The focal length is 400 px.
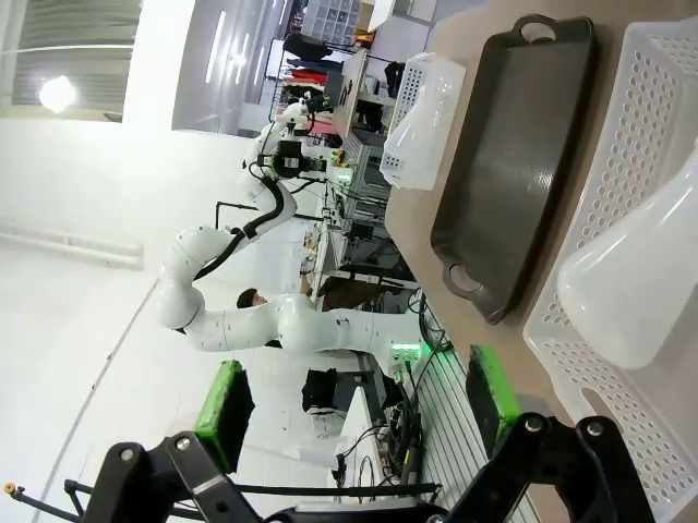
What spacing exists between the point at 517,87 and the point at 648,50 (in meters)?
0.30

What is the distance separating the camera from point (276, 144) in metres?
0.87

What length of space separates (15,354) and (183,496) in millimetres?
3427

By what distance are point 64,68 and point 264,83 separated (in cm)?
274.1

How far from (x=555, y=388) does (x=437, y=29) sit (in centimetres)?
93.2

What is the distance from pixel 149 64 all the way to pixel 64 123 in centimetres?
105.5

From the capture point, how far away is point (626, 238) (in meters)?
0.23

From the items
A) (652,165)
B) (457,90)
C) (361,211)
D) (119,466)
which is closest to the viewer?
(119,466)

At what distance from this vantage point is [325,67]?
12.956 feet

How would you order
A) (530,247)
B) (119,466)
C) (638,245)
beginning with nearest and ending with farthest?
(119,466) < (638,245) < (530,247)

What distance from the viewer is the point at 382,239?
2.89 metres

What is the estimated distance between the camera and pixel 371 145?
8.040 ft

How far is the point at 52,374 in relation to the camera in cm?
230.3

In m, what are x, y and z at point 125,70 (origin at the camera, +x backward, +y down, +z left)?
(-3.133, -2.018, 2.242)

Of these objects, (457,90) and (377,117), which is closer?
(457,90)

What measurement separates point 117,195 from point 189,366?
6.228 feet

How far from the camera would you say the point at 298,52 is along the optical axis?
376.4 cm

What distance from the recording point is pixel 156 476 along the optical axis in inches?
3.33

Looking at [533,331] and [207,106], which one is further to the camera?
[207,106]

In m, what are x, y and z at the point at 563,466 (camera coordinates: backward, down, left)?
(-0.082, 0.050, -0.054)

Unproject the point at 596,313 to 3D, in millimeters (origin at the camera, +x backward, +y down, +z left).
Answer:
(-234, 28, -169)

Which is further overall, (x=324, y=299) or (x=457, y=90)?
(x=324, y=299)

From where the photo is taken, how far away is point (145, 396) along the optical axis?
253.1 centimetres
